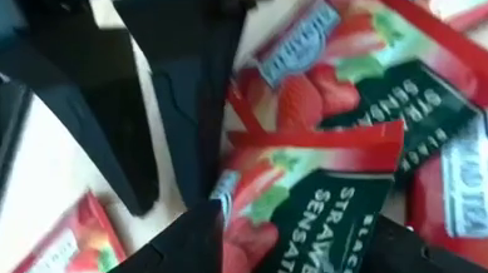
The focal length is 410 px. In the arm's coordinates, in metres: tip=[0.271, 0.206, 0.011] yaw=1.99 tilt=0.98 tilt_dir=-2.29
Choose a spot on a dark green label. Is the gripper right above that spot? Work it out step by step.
Dark green label: at (407, 94)
Going straight down, the gripper lands at: (277, 209)
Gap right in the picture ≈ 0.036 m
Gap up in the picture ≈ 0.030 m
Picture right, in the arm's axes = (cos(yaw), sin(yaw)) = (cos(1.99), sin(1.99)) = (-0.407, 0.913)
Picture up, in the arm's axes = (-sin(yaw), cos(yaw)) = (-0.913, -0.407)
Move = gap right × picture right + gap up × picture up = 0.036 × (-0.407, 0.913) + 0.030 × (-0.913, -0.407) = (-0.042, 0.021) m
Target = tip + move = (0.271, 0.206) + (-0.042, 0.021) = (0.229, 0.227) m
Length of the move = √((-0.042)² + 0.021²) = 0.047 m
Lined up (within 0.02 m)? 0.047 ≥ 0.02, so no
